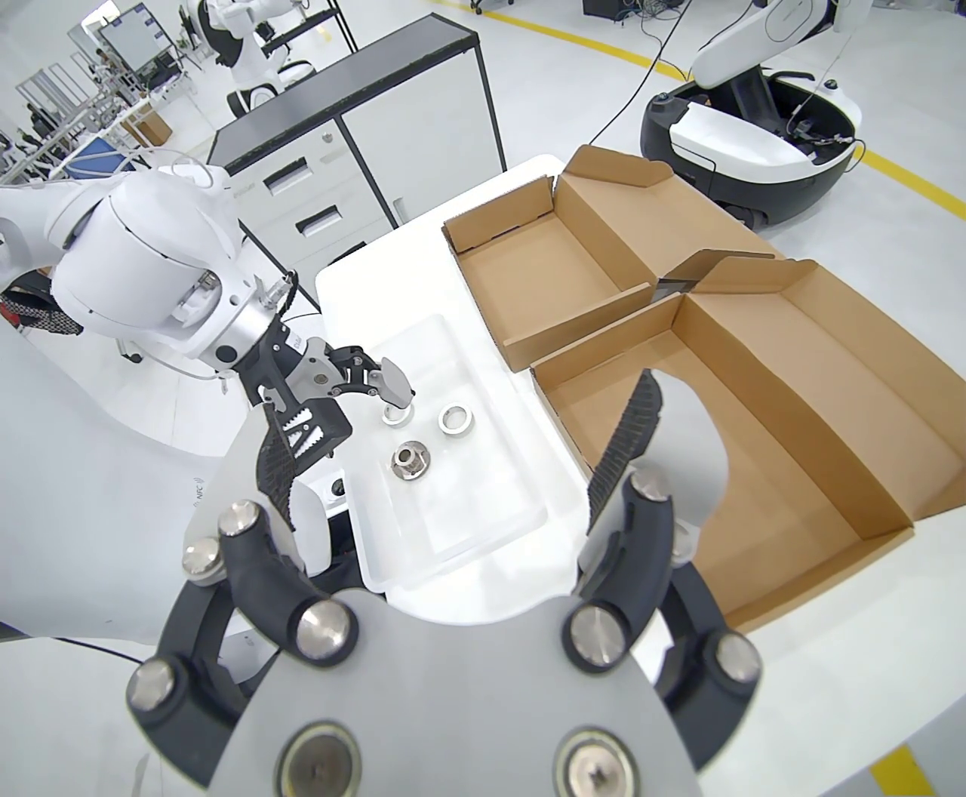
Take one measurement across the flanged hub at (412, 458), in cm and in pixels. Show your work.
Actual span ≈ 5.5 cm
Edges: (392, 469), (428, 451)
Apparent span = √((428 − 392)² + (469 − 451)²) = 40 px
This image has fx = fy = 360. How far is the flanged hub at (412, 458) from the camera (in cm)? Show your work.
Depth = focal length × actual span ÷ apparent span = 360 × 5.5 ÷ 40 = 49.5 cm
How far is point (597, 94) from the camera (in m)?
2.21
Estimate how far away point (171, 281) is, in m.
0.25
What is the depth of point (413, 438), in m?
0.53
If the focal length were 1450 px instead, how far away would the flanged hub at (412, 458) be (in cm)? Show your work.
Depth = focal length × actual span ÷ apparent span = 1450 × 5.5 ÷ 40 = 199.4 cm
